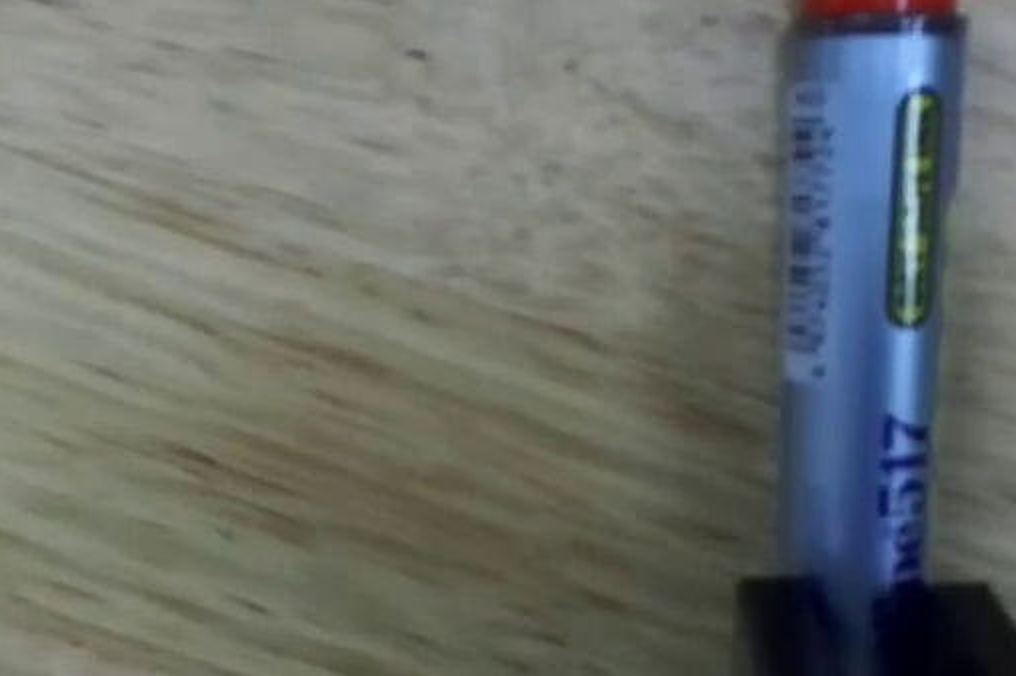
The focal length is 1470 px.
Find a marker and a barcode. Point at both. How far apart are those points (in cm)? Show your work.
Marker: at (875, 47), depth: about 14.6 cm
Barcode: at (805, 117), depth: about 15.2 cm
Gap across the image: about 0.8 cm
Depth gap = 15.2 - 14.6 = 0.6 cm
Distance = sqrt(gap across the image^2 + depth gap^2) = sqrt(0.8^2 + 0.6^2) = 1.0 cm
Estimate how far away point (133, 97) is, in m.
0.169
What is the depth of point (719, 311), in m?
0.176
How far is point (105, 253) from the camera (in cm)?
17.4
